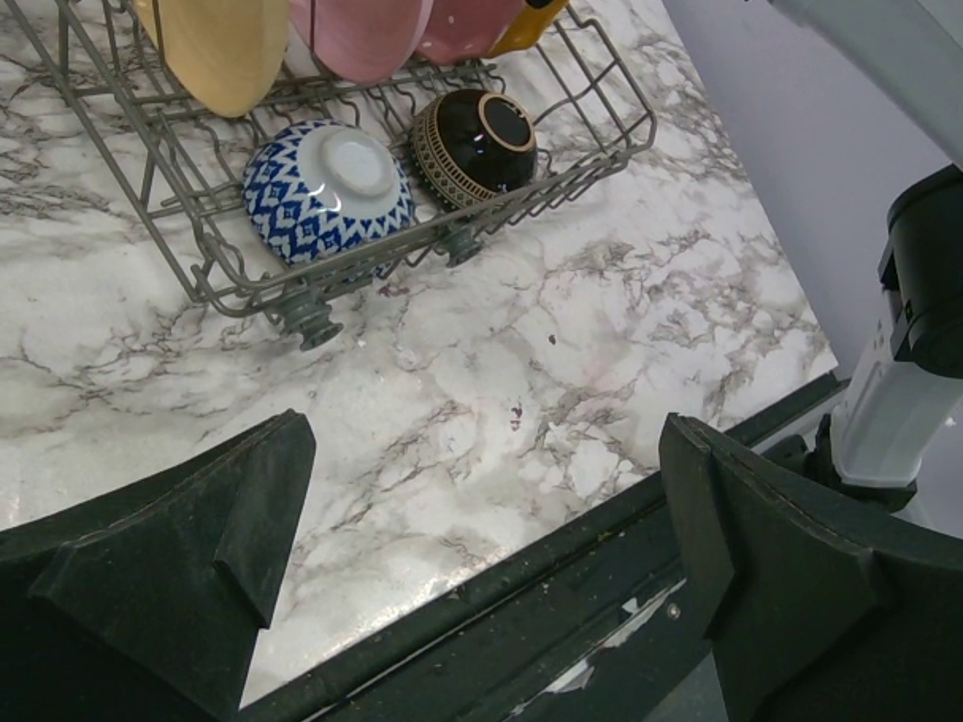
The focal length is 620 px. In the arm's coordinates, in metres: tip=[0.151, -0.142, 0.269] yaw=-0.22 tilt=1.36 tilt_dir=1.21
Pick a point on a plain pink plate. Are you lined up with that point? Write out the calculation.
Plain pink plate: at (372, 10)
Where the gripper would land, going straight down: (246, 552)
Gap right in the image ≈ 0.003 m
Gap up in the image ≈ 0.362 m
Image right, in the arm's axes = (cos(yaw), sin(yaw)) = (cos(-0.22), sin(-0.22)) = (0.976, -0.218)
Image up, in the arm's axes = (-sin(yaw), cos(yaw)) = (0.218, 0.976)
Move = gap right × image right + gap up × image up = 0.003 × (0.976, -0.218) + 0.362 × (0.218, 0.976) = (0.082, 0.353) m
Goal = tip + move = (0.151, -0.142) + (0.082, 0.353) = (0.233, 0.211) m
Length of the move = √(0.082² + 0.353²) = 0.362 m
Lined up (within 0.02 m)? 0.362 ≥ 0.02, so no
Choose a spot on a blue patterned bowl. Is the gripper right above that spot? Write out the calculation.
Blue patterned bowl: at (326, 189)
Where the gripper would land, going straight down: (246, 552)
Gap right in the image ≈ -0.004 m
Gap up in the image ≈ 0.208 m
Image right, in the arm's axes = (cos(yaw), sin(yaw)) = (cos(-0.22), sin(-0.22)) = (0.976, -0.218)
Image up, in the arm's axes = (-sin(yaw), cos(yaw)) = (0.218, 0.976)
Move = gap right × image right + gap up × image up = -0.004 × (0.976, -0.218) + 0.208 × (0.218, 0.976) = (0.041, 0.204) m
Goal = tip + move = (0.151, -0.142) + (0.041, 0.204) = (0.192, 0.062) m
Length of the move = √(0.041² + 0.204²) = 0.208 m
Lined up (within 0.02 m)? 0.208 ≥ 0.02, so no
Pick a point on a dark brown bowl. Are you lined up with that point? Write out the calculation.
Dark brown bowl: at (473, 137)
Where the gripper would land, going straight down: (246, 552)
Gap right in the image ≈ 0.097 m
Gap up in the image ≈ 0.301 m
Image right, in the arm's axes = (cos(yaw), sin(yaw)) = (cos(-0.22), sin(-0.22)) = (0.976, -0.218)
Image up, in the arm's axes = (-sin(yaw), cos(yaw)) = (0.218, 0.976)
Move = gap right × image right + gap up × image up = 0.097 × (0.976, -0.218) + 0.301 × (0.218, 0.976) = (0.160, 0.273) m
Goal = tip + move = (0.151, -0.142) + (0.160, 0.273) = (0.311, 0.131) m
Length of the move = √(0.160² + 0.273²) = 0.316 m
Lined up (within 0.02 m)? 0.316 ≥ 0.02, so no
